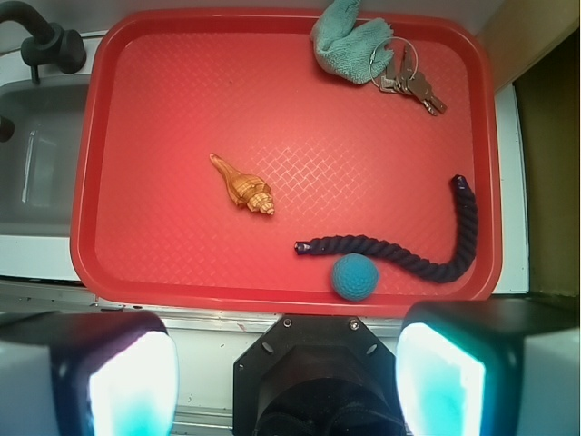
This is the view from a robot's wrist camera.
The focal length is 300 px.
please estimate depth for the tray @ (91,183)
Tell me briefly. (Use NOT_FOUND if it's out of view.)
Approximately 29.9 cm.
Give the pixel coordinates of the shell. (Use NOT_FOUND if it's out of view.)
(245,186)
Checking: how far is the spot at (283,313) from my camera right now? Tell me briefly.
Its depth is about 27.7 cm.
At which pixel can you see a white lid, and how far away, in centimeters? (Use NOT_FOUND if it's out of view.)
NOT_FOUND
How far does the spot at (396,281) lie from the point of view of this shot? Tell me briefly.
The spot at (396,281) sits about 28.3 cm away.
Work out how far the cloth is from the camera's viewpoint. Tell me briefly. (Use NOT_FOUND if it's out of view.)
Around 28.2 cm.
